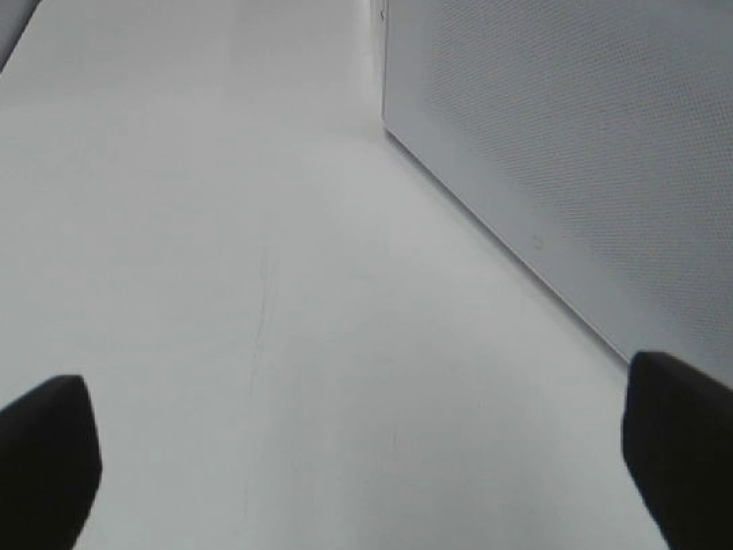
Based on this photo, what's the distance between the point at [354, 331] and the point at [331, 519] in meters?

0.115 m

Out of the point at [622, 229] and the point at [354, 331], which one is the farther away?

The point at [354, 331]

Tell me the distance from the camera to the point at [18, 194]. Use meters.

0.496 m

